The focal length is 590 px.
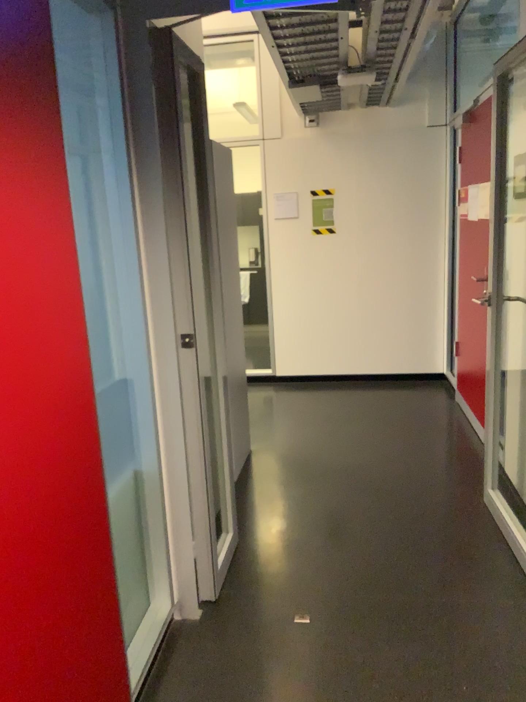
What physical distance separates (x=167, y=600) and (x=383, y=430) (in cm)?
223

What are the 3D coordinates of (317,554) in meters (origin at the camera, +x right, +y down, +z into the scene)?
(0.25, 0.93, 2.60)

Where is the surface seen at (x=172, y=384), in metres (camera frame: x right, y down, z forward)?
(-0.32, 0.15, 2.10)

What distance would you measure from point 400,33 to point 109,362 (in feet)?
7.46

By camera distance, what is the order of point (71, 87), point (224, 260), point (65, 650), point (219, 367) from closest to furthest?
point (65, 650) < point (71, 87) < point (219, 367) < point (224, 260)

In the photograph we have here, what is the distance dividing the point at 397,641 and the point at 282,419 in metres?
2.42

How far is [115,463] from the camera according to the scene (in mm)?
2102

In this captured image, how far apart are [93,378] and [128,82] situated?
0.98 meters

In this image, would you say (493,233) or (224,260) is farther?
(224,260)

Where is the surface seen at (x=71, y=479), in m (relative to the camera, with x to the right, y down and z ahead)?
(-0.46, 0.33, 1.42)

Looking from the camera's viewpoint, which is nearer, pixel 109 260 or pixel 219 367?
pixel 109 260

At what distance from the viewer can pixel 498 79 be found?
2531 mm

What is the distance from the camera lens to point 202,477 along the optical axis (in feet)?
7.44

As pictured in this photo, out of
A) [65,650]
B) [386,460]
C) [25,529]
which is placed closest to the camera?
[25,529]

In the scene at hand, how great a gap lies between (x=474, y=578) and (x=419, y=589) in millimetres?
246

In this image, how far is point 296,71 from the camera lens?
336 centimetres

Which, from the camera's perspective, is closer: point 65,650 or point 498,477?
point 65,650

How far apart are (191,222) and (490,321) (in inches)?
71.4

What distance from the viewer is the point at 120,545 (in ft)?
6.76

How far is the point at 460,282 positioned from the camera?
3.81 meters

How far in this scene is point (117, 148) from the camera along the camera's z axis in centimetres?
189

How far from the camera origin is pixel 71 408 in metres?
1.42

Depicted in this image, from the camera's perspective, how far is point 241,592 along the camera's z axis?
2371 millimetres
